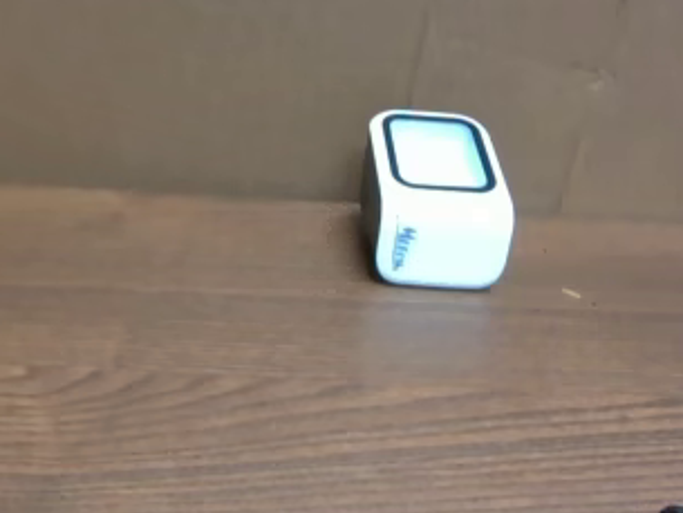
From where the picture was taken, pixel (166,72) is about 0.576 m away.
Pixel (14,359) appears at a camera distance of 0.380 m.
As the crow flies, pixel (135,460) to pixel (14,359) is 0.106 m.
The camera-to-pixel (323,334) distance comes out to 0.449 m.
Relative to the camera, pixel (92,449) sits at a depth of 0.330 m.
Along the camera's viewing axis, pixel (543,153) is 0.653 m out.
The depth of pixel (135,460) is 0.330 m.
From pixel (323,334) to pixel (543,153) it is 0.300 m.
